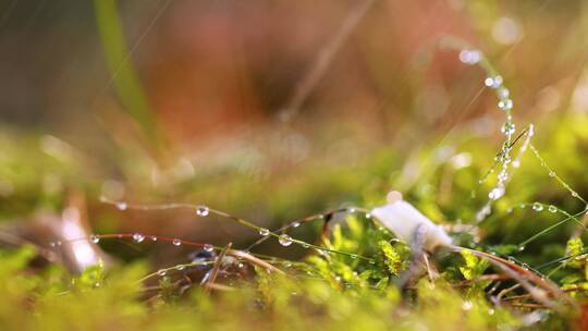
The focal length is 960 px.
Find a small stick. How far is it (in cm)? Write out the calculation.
Position in the image: (217, 267)
Endpoints: (206, 292), (229, 243)
Size in pixels = √((229 - 206)² + (292 - 243)²) = 54 px
Actual size ≈ 1.5 cm
Distance from the camera = focal length × actual size / size in pixels = 960 × 1.5 / 54 = 26.7 cm
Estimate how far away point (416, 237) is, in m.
0.283
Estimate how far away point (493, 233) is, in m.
0.335
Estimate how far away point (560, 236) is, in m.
0.337
